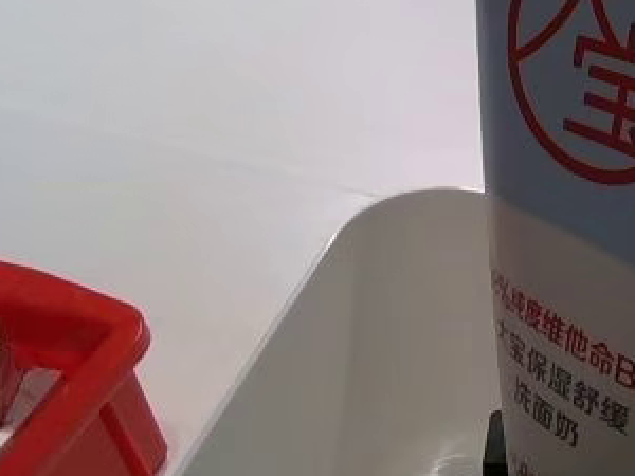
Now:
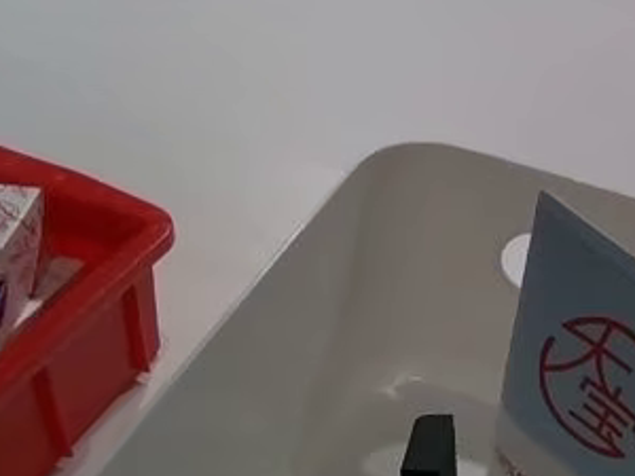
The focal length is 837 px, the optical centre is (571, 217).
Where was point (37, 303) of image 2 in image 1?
[6, 434]
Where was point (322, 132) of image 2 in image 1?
[341, 151]
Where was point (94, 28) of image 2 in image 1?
[90, 65]
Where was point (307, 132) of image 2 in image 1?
[325, 153]
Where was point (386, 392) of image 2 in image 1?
out of view
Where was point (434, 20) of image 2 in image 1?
out of view
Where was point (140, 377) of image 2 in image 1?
out of view
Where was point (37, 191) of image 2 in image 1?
out of view
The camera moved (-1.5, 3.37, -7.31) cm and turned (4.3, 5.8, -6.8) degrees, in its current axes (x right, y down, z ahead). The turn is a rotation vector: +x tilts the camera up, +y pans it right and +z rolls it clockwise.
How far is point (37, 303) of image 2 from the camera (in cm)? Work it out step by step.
Same point in image 1: (6, 434)
Lens distortion: too large to triangulate
Estimated depth ≈ 32.3 cm
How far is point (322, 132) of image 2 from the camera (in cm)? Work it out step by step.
Same point in image 1: (341, 151)
Lens distortion: small
With the camera's turn undone = (341, 151) rotated by (-4.3, -5.8, 6.8) degrees = (254, 180)
Parallax in x = 254 - 322 = -68 px
Pixels from centre = 254 - 571 = -317 px
Depth = (focal length · move right - pixels from centre · move ahead) / parallax = (837 · (-1.5) - (-317) · (-7.31)) / (-68) = (-1255.5 - 2317.27) / (-68) = -3572.77 / (-68) = 52.5 cm
